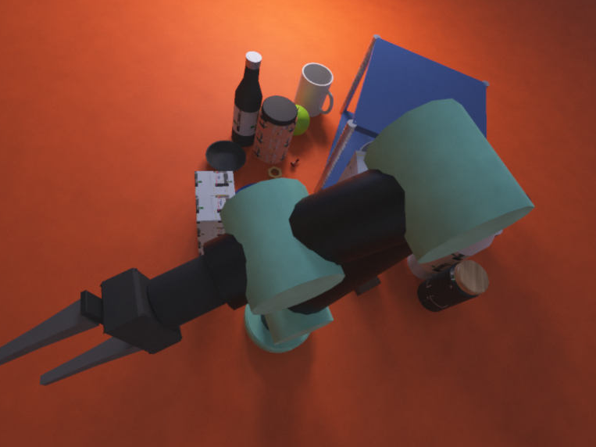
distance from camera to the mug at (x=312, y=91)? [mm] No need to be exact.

The mug at (x=312, y=91) sits 865 mm from the camera.

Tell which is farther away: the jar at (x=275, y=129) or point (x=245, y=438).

Checking the jar at (x=275, y=129) against point (x=245, y=438), the farther from the camera turns out to be the jar at (x=275, y=129).

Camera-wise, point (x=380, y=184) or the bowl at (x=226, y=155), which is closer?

Between point (x=380, y=184) and the bowl at (x=226, y=155), the one that comes first in depth is point (x=380, y=184).

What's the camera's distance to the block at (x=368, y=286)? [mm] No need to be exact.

Looking through the camera, the block at (x=368, y=286) is about 718 mm away.

